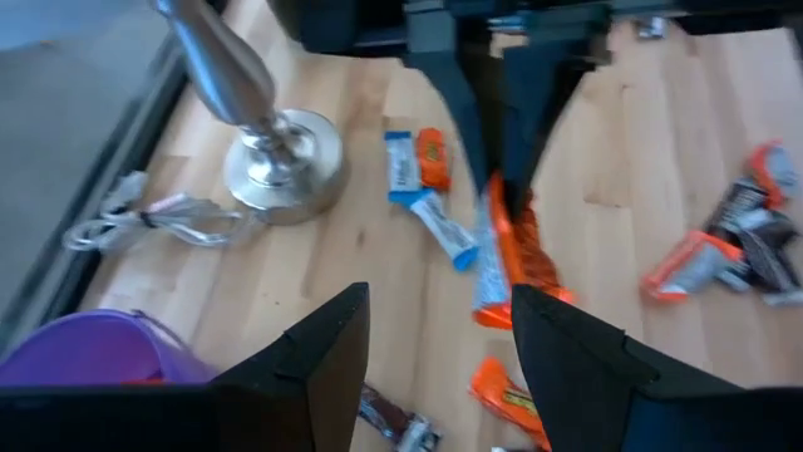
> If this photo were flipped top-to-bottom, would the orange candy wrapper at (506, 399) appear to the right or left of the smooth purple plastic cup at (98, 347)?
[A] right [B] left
[A] right
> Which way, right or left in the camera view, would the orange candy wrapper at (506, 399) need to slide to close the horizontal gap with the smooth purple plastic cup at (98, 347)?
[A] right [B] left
[B] left
